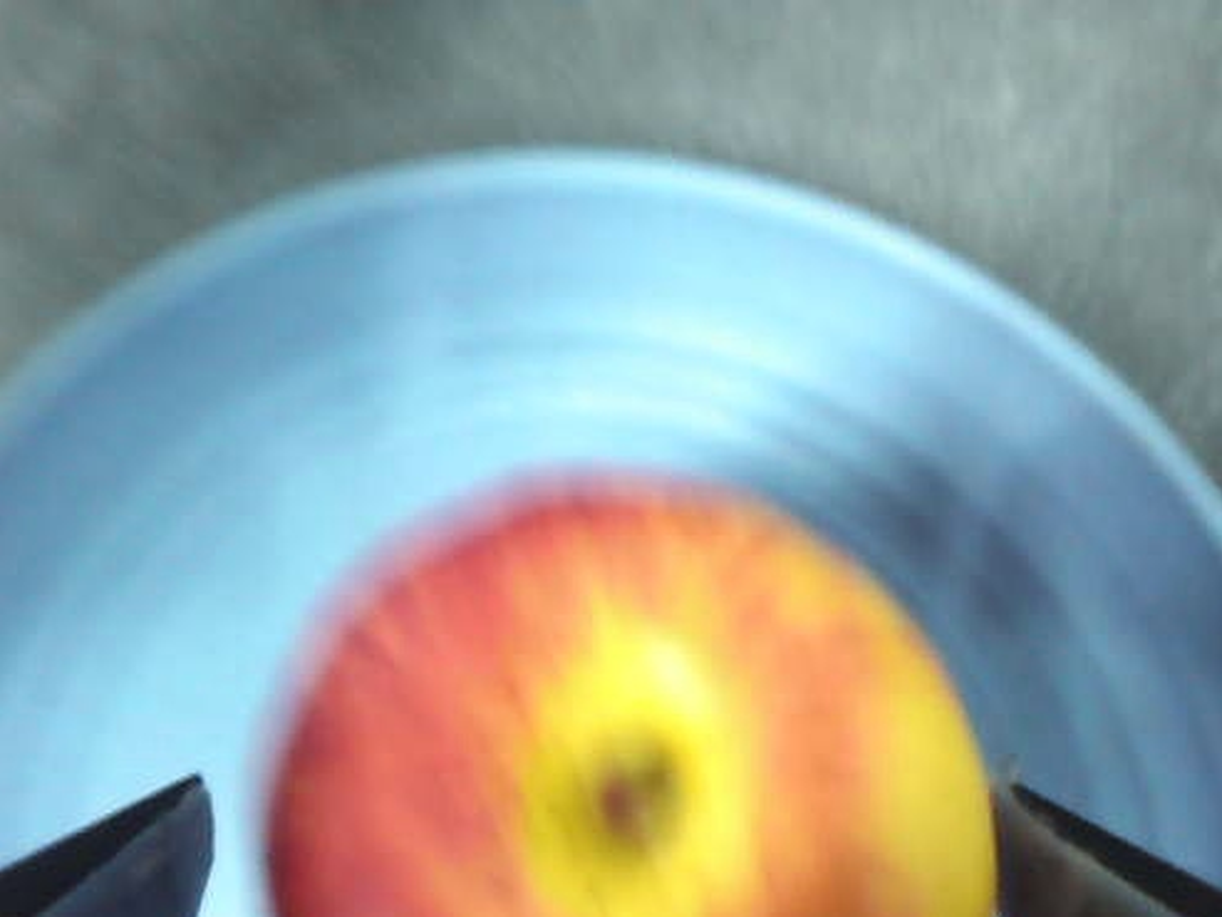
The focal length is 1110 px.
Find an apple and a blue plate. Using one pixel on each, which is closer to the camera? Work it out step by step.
Apple: at (628, 816), depth ≈ 8.8 cm
Blue plate: at (412, 335), depth ≈ 16.4 cm
Depths: 8.8 < 16.4
Closer: apple
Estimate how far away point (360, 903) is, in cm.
8.9
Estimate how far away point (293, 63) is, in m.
0.179
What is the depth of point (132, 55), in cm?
18.4
